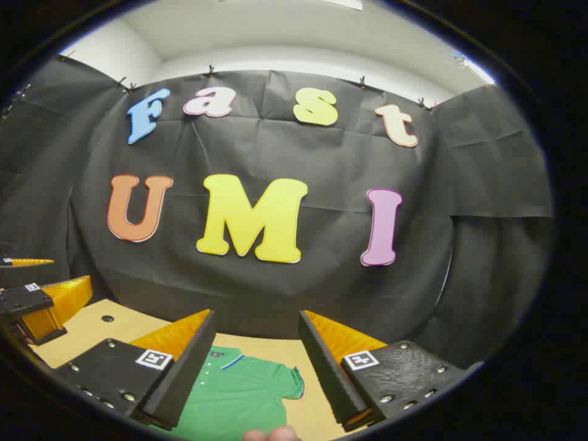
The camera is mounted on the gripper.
Who's closer to the camera, pixel <354, 138> or pixel <148, 219>? pixel <148, 219>
camera to pixel <340, 139> distance pls
Report lengths in inches. No need to be exact. 30 inches
Work out how far pixel <354, 138> is from pixel <340, 139>. Report lengths in inches. No need to be exact. 3 inches
i need the depth for pixel <212, 201>
Report lengths in inches. No need to be exact. 25 inches
How far off is pixel <298, 211> from whoever took this picture (inches)? No need to be exact. 26 inches
How far does the camera sit from pixel <383, 194> (inches)? No need to be exact. 28 inches
Looking at this photo, what's the depth of pixel <353, 292> (inches)? No need to be exact. 26 inches
